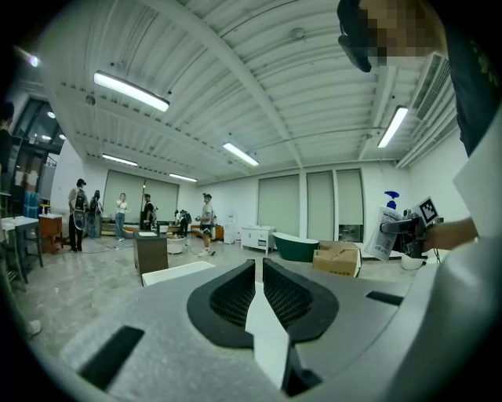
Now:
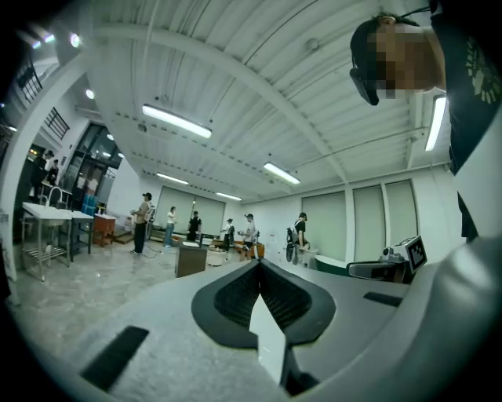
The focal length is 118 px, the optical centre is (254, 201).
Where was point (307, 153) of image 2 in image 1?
[267, 136]
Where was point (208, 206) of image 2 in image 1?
[160, 190]
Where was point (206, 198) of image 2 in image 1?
[158, 180]
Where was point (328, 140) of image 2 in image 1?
[289, 126]
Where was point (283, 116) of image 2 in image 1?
[249, 96]
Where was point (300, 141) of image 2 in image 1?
[262, 124]
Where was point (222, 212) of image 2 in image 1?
[176, 195]
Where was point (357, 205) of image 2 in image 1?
[309, 188]
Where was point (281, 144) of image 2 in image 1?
[243, 124]
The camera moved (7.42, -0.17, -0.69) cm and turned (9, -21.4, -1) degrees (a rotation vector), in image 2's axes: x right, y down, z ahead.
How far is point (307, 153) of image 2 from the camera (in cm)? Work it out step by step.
Same point in image 1: (267, 136)
Lens distortion: small
Corrected for the turn = (267, 136) rotated by (-9, 21.4, 1) degrees = (314, 153)
Shift in x = 314 - 307 = 7 px, too small to triangulate
Estimated depth ~ 235.2 cm
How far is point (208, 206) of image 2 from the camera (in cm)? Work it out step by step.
Same point in image 1: (160, 190)
Lens distortion: too large to triangulate
Estimated depth ~ 599.5 cm
